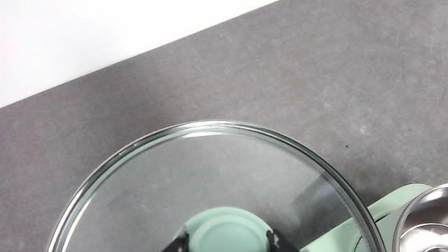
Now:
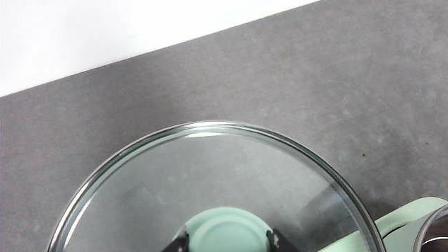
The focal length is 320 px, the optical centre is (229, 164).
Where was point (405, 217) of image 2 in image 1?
[388, 206]
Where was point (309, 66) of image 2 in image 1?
[287, 62]
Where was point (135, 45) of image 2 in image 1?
[109, 54]
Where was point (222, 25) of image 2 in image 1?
[197, 27]
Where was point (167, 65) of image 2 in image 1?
[144, 71]
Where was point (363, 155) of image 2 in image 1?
[346, 146]
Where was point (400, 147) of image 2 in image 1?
[383, 135]
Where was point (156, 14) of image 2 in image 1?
[127, 21]
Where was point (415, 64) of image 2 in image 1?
[393, 50]
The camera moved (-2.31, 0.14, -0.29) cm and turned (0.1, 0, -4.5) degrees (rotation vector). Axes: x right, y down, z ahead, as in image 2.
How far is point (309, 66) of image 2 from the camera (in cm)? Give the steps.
Same point in image 1: (287, 62)
Lens distortion: small
Without the rotation = (287, 62) rotated by (-0.1, 0, 4.5) degrees = (295, 67)
Parallax in x = 295 - 309 = -14 px
Pixels from centre = 295 - 229 = 66 px
Depth = (focal length * move right - pixels from centre * move ahead) / parallax = (320 * (-2.31) - 66 * (-0.29)) / (-14) = (-739.2 - (-19.14)) / (-14) = -720.06 / (-14) = 51.4 cm
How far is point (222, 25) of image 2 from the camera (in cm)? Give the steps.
Same point in image 1: (197, 27)
Lens distortion: small
Without the rotation = (197, 27) rotated by (-0.1, 0, 4.5) degrees = (208, 26)
Parallax in x = 208 - 222 = -14 px
Pixels from centre = 208 - 229 = -21 px
Depth = (focal length * move right - pixels from centre * move ahead) / parallax = (320 * (-2.31) - (-21) * (-0.29)) / (-14) = (-739.2 - 6.09) / (-14) = -745.29 / (-14) = 53.2 cm
